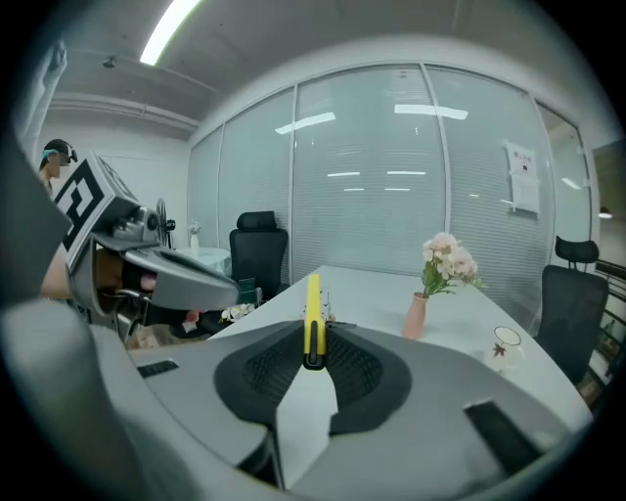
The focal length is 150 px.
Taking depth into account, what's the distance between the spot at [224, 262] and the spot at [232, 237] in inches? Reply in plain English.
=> Just about 9.6 in.
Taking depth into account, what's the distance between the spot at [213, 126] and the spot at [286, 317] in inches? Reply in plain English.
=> Just about 106.9 in.
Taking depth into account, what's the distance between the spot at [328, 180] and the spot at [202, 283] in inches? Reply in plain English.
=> Just about 42.5 in.
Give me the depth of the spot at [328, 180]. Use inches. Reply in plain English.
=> The camera is 40.2 in from the spot at [328, 180].
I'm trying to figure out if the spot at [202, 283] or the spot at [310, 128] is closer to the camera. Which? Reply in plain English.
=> Pretty sure it's the spot at [202, 283].
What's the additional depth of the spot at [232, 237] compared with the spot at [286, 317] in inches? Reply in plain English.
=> Looks like 29.7 in.
